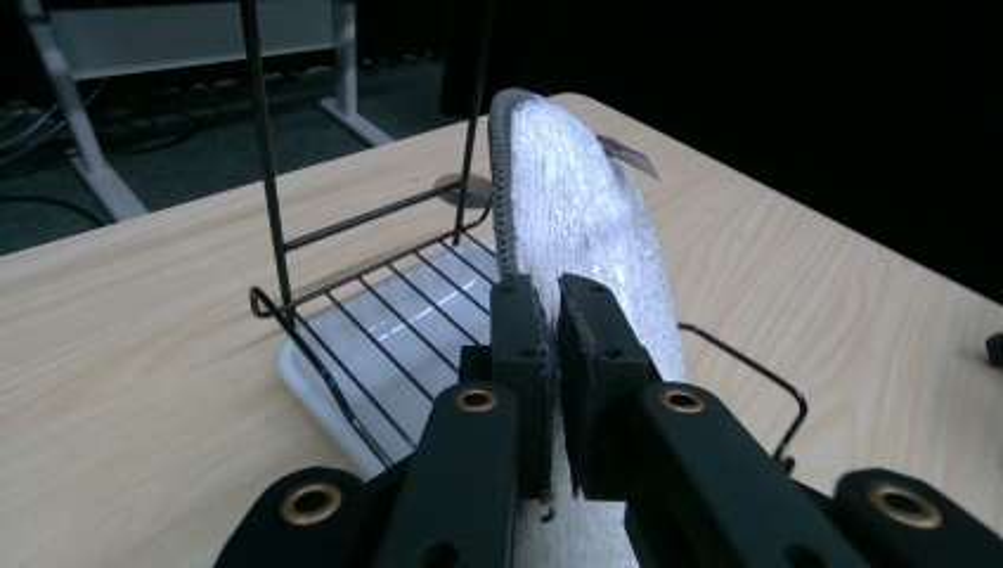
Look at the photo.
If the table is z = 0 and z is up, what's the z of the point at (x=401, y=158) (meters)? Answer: 0.000 meters.
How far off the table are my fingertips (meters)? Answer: 0.131 meters.
